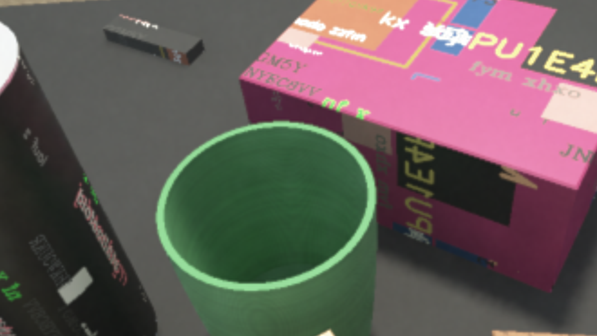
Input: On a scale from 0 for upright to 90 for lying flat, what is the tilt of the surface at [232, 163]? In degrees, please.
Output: ~1 deg
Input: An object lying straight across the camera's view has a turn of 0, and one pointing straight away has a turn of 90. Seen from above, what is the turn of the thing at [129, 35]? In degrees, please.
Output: ~32 deg
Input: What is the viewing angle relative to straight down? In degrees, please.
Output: ~44 deg
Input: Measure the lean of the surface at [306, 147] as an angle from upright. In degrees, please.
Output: ~1 deg
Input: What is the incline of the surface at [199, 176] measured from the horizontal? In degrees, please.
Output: ~89 deg
